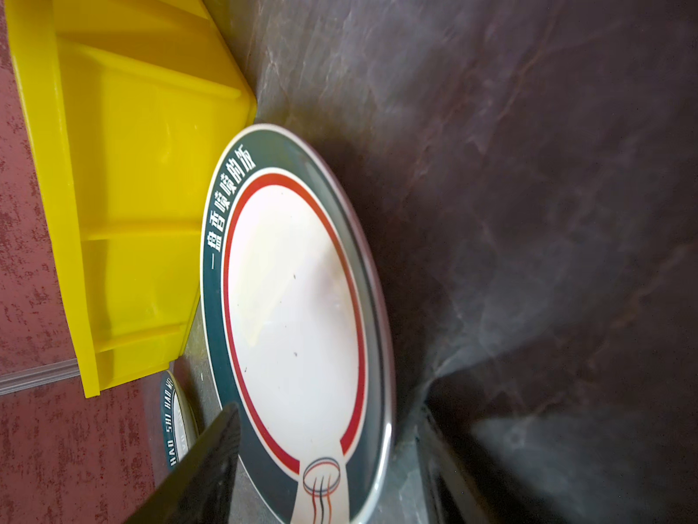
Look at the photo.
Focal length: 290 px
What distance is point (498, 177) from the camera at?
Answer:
7.8 centimetres, roughly.
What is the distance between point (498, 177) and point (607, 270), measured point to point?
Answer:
Best guess: 3.0 centimetres.
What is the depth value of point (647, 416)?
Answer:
About 6.3 centimetres.
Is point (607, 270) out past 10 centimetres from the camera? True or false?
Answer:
false
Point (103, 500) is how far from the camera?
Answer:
It's roughly 67.4 centimetres from the lens.
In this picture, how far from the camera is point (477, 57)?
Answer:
Its depth is about 7.9 centimetres.
